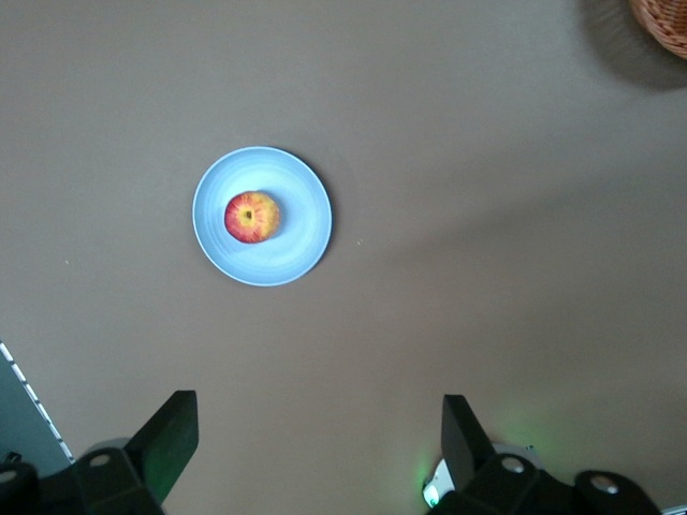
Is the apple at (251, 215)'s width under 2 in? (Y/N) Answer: N
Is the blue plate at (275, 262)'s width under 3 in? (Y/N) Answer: N
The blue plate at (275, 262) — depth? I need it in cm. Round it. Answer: 62 cm from the camera.
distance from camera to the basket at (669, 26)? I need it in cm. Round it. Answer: Close to 49 cm.
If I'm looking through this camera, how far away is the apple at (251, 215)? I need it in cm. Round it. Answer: 56 cm or so.
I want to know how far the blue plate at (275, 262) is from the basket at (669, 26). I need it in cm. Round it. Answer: Approximately 57 cm.
